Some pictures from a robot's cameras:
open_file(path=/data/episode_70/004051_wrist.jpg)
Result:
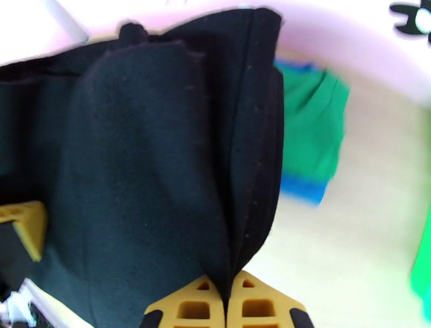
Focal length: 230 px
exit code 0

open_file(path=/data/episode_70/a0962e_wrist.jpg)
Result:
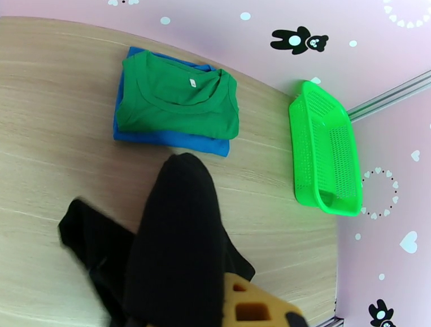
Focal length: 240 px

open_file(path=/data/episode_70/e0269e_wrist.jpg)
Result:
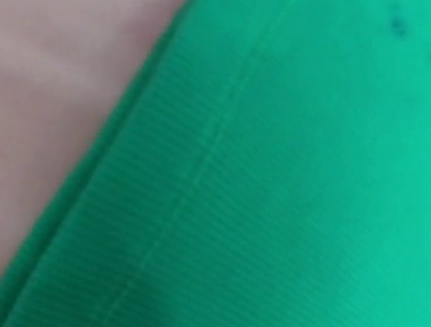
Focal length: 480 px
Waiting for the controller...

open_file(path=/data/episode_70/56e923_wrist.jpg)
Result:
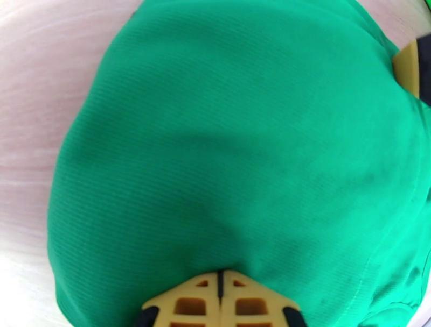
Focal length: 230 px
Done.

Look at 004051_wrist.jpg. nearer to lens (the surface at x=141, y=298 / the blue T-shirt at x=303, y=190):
the surface at x=141, y=298
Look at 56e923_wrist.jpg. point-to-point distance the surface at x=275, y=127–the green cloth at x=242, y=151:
0.7 inches
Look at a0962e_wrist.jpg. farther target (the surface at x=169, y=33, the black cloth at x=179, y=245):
the surface at x=169, y=33
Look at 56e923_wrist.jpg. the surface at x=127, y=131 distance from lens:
2.9 inches
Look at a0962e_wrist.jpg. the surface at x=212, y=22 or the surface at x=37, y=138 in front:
the surface at x=37, y=138
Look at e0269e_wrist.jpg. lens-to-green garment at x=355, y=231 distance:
4.2 inches
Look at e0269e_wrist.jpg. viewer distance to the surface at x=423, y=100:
4.6 inches
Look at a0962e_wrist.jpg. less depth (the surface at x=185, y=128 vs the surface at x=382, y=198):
the surface at x=185, y=128
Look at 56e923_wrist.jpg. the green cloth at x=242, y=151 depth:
3.3 inches
